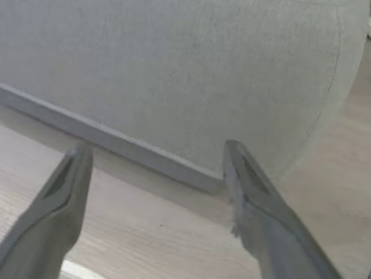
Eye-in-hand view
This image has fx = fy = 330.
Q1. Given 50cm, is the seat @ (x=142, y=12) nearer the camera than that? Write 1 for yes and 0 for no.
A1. 1

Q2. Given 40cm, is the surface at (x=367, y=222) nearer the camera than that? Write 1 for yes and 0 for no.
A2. 0

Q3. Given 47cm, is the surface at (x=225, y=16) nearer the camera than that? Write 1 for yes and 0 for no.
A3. 1

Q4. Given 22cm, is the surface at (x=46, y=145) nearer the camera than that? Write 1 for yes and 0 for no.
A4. 0

